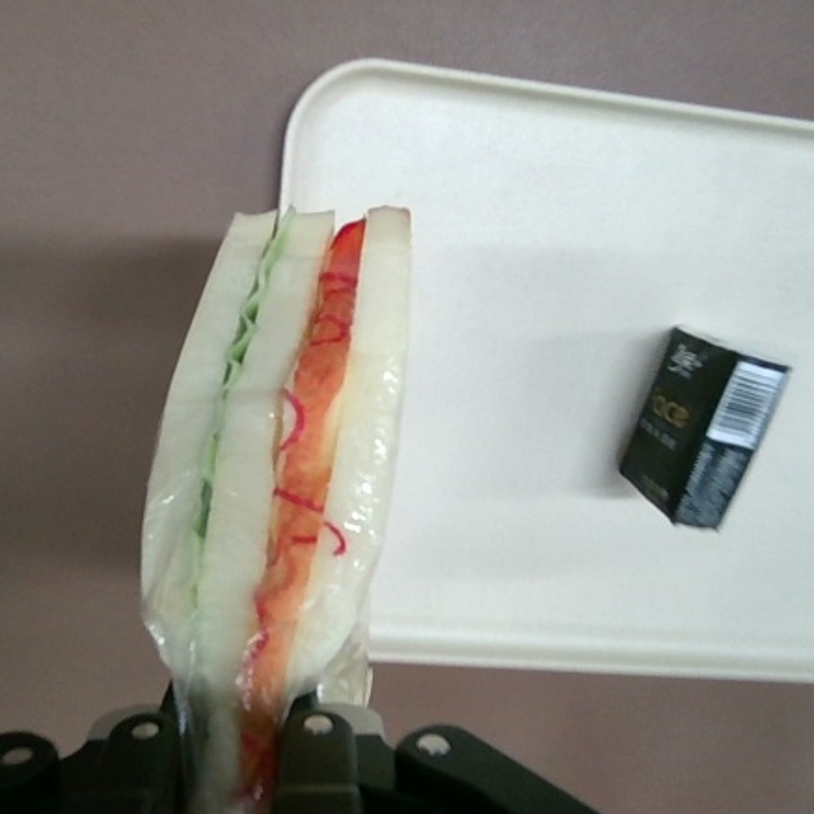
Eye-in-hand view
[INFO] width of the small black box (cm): 5.0
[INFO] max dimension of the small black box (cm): 7.1
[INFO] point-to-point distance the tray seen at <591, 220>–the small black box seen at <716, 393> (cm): 8.9
